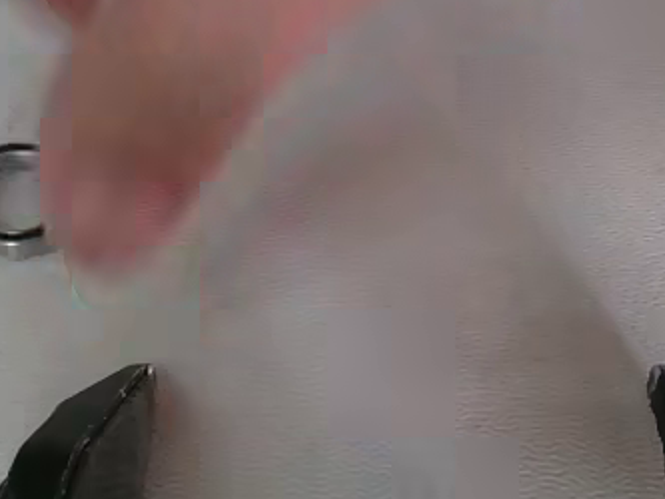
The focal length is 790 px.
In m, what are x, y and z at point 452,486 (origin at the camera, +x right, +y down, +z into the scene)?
(0.016, 0.032, 0.104)

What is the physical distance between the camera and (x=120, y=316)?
11.5 centimetres

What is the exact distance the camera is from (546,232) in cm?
12.6

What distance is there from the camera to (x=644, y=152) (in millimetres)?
134

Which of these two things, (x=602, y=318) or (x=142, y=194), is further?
(x=602, y=318)

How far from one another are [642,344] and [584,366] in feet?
0.033

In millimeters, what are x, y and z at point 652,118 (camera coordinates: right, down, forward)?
(55, -22, 138)

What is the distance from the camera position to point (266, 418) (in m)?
0.108

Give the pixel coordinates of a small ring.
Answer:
(0,198)

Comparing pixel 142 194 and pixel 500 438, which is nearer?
pixel 142 194

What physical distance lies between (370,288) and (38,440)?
0.055 meters

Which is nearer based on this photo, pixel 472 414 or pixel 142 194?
pixel 142 194

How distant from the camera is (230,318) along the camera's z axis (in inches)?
4.55

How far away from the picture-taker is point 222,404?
109mm

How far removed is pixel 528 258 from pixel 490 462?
0.034 m

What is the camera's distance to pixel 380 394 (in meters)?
0.110

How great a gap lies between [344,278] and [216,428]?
0.030m

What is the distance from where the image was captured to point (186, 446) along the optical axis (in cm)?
10.5
